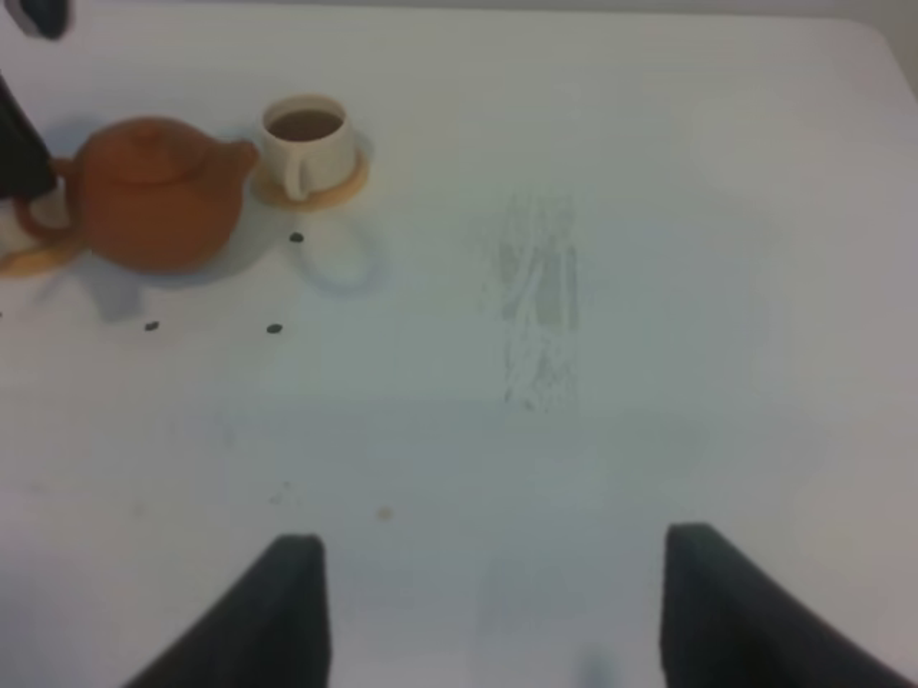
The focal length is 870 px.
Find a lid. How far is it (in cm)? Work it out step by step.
Position in the image: (148, 149)
Edges: (86, 150), (208, 150)
Size in pixels = 208 - 86 = 122 px
Actual size ≈ 6.1 cm
Depth = focal length * actual size / size in pixels = 870 * 6.1 / 122 = 43.5 cm
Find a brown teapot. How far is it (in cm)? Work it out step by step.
Position in the image: (151, 185)
Edges: (55, 162), (235, 220)
Size in pixels = sqrt((235 - 55)^2 + (220 - 162)^2) = 189 px
Actual size ≈ 9.8 cm
Depth = focal length * actual size / size in pixels = 870 * 9.8 / 189 = 45.1 cm
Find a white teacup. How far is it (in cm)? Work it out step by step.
Position in the image: (307, 132)
Edges: (290, 97), (326, 188)
Size in pixels = sqrt((326 - 290)^2 + (188 - 97)^2) = 98 px
Actual size ≈ 6.1 cm
Depth = focal length * actual size / size in pixels = 870 * 6.1 / 98 = 54.2 cm
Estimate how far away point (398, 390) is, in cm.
44.0
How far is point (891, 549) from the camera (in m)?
0.382
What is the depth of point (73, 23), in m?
0.676
